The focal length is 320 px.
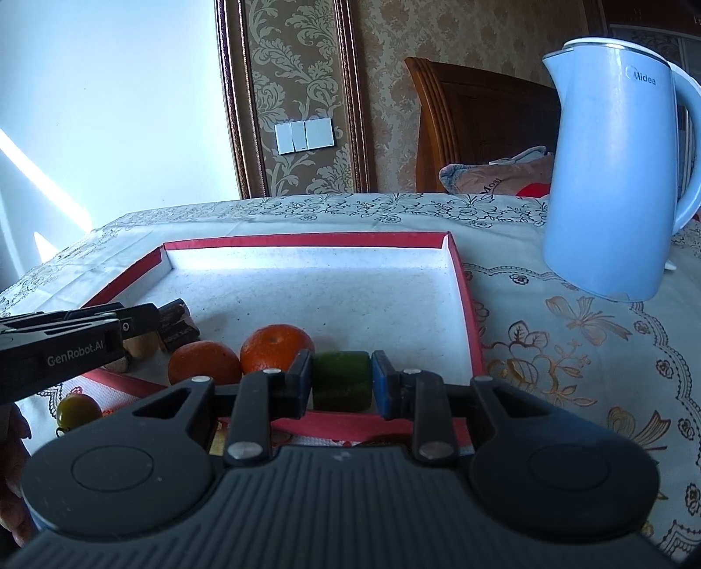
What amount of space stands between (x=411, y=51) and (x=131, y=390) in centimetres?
124.9

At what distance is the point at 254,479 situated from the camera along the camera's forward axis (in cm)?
4.7

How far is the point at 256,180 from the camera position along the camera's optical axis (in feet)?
2.836

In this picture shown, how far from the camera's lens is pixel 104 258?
43.4 centimetres

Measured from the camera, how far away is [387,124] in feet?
3.382

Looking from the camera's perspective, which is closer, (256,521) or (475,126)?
(256,521)

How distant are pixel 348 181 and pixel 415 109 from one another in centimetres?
40.1

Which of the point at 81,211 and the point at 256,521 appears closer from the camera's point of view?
the point at 256,521

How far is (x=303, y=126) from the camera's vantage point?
2.827ft

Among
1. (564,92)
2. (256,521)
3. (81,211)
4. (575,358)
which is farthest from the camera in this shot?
(81,211)

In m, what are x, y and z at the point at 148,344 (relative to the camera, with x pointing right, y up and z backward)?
(-0.135, -0.047, -0.197)

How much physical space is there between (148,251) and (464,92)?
115.1 centimetres

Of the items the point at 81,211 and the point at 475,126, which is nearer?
the point at 81,211

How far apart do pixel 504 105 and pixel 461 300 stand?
132.0 centimetres

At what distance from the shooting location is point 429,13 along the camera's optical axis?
914 millimetres

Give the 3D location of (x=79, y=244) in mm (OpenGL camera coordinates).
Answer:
(-580, 71, -551)

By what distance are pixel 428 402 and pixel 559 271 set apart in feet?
0.868

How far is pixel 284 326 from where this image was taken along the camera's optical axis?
0.607 ft

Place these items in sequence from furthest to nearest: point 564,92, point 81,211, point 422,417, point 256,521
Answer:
1. point 81,211
2. point 564,92
3. point 422,417
4. point 256,521

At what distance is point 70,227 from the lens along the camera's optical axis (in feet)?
2.370

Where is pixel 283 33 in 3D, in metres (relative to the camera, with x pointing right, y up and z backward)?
(-0.163, 0.688, -0.724)

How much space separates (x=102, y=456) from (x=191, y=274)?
0.313 m

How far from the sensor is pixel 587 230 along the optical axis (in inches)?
8.74
